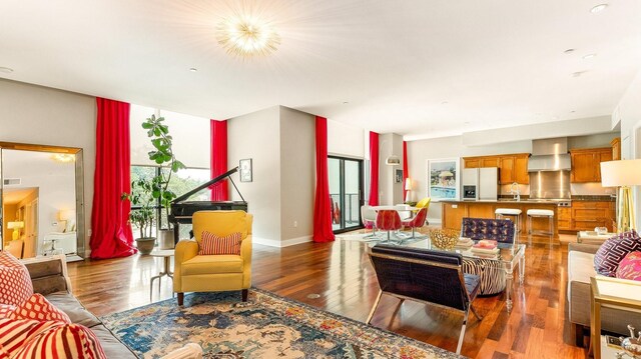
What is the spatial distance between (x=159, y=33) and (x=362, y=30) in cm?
223

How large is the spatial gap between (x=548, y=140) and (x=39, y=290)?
35.6ft

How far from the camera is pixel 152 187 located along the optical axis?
5965 mm

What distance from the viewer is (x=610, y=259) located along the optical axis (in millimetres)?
2670

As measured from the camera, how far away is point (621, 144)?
20.0 feet

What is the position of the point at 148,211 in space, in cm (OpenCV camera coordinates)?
(-345, 64, 614)

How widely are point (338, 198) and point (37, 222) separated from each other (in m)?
6.35

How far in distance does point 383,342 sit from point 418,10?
9.99ft

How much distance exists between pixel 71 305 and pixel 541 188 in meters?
10.8

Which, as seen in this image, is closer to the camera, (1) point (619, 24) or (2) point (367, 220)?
(1) point (619, 24)

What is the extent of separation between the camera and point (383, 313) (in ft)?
10.1

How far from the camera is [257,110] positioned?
6.82 m

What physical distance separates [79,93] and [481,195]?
1038 centimetres

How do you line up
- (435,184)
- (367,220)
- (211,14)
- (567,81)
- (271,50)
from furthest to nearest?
(435,184), (367,220), (567,81), (271,50), (211,14)

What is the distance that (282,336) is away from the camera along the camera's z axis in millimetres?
2617

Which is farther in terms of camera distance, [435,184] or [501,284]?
[435,184]

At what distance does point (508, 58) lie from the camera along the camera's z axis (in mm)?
4102

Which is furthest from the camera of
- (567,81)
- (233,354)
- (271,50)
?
(567,81)

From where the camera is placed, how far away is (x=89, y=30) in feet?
10.8

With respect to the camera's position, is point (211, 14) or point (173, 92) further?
point (173, 92)

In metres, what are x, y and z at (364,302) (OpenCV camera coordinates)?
(0.48, 1.36, 3.37)

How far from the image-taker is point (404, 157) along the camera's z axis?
36.5 feet

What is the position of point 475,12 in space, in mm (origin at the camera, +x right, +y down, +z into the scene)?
(1519, -1642, 3004)
